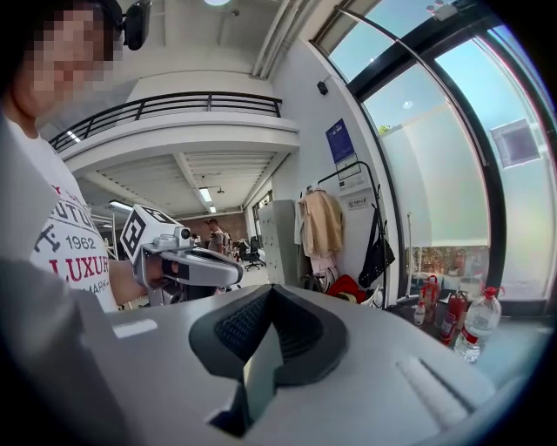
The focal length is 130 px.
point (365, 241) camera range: 1.2 meters
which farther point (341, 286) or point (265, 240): point (265, 240)
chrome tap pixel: chrome tap not found
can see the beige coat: yes
